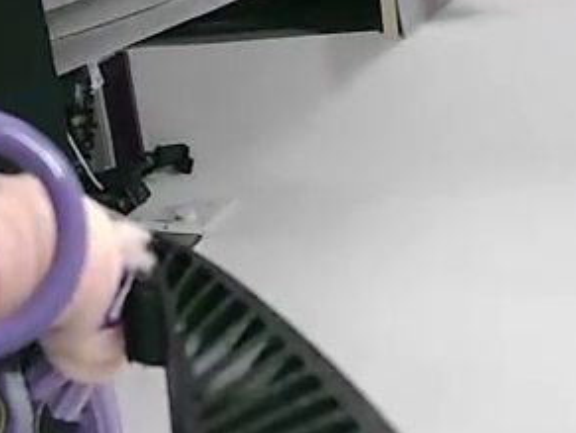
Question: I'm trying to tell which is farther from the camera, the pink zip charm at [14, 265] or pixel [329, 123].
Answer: Pixel [329, 123].

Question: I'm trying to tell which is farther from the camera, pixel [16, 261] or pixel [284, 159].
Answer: Pixel [284, 159].

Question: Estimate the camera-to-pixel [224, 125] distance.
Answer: 6.2 ft.

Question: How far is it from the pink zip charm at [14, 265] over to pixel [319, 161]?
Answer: 5.6 ft.

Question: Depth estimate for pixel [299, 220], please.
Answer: 5.4 ft.

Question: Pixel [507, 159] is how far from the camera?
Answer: 5.4 ft.

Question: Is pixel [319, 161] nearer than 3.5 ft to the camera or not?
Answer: Nope.

